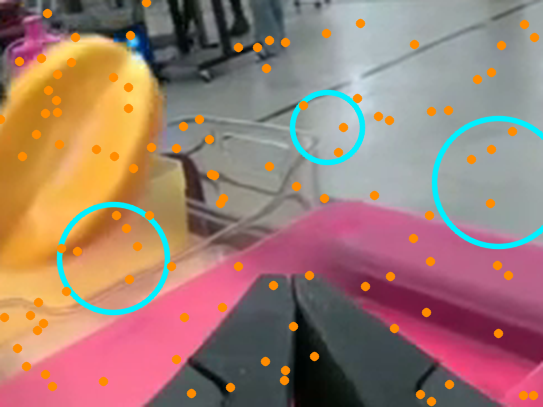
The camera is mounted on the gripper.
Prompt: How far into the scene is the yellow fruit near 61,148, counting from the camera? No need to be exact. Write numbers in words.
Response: Twenty-eight centimetres

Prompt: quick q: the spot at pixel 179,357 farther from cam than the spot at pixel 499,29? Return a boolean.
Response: False

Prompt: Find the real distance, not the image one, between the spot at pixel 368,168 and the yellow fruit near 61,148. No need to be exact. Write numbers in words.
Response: Two hundred eighty-three centimetres

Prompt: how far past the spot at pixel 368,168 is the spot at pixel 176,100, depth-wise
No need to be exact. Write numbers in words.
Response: One hundred seventy-one centimetres

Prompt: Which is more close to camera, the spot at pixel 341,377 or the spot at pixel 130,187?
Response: The spot at pixel 341,377

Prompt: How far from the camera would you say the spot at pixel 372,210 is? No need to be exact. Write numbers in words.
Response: Forty-four centimetres

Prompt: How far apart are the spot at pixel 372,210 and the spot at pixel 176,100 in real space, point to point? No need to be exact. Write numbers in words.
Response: Four hundred forty-five centimetres

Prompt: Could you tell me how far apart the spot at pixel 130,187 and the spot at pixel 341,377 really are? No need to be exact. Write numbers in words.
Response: Twenty centimetres

